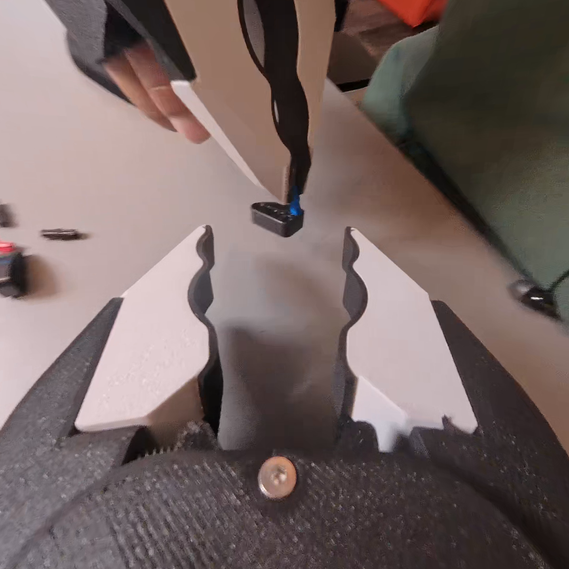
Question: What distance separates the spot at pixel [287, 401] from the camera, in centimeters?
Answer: 15.3 cm

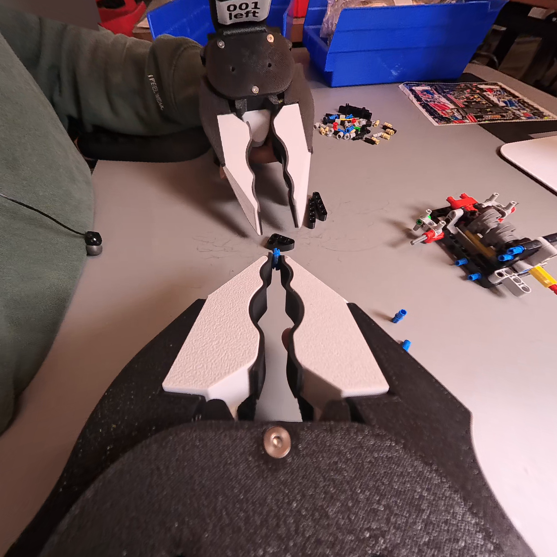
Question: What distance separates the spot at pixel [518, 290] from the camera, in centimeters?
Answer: 18.0 cm

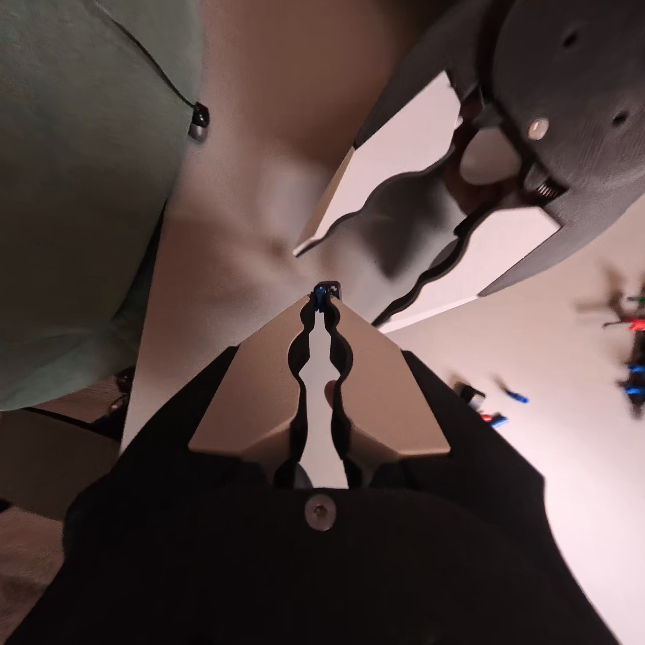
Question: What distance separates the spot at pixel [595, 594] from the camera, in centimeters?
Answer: 20.7 cm

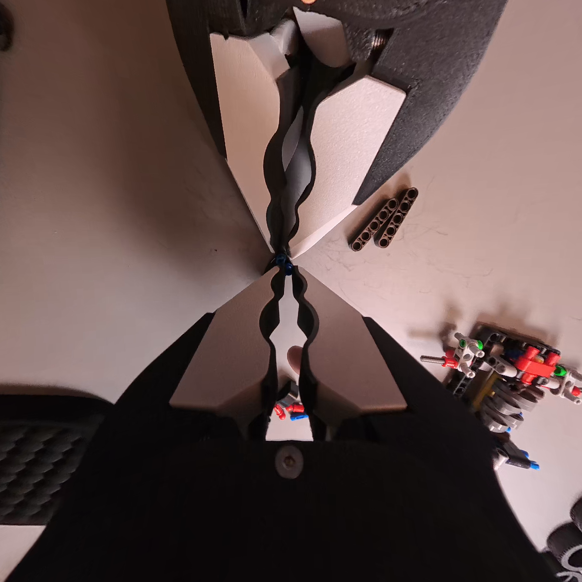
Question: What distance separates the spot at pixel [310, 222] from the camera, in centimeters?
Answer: 11.8 cm

